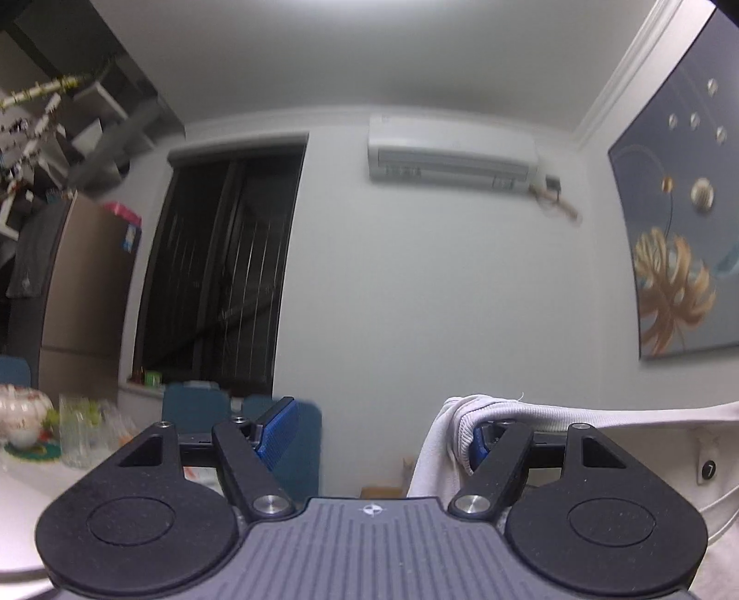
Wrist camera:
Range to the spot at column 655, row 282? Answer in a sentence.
The spot at column 655, row 282 lies at roughly 0.95 m from the camera.

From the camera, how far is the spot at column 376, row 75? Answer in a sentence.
From where the picture was taken, the spot at column 376, row 75 is about 1.41 m away.

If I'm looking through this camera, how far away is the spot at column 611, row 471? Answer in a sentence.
The depth at the spot at column 611, row 471 is 0.06 m.

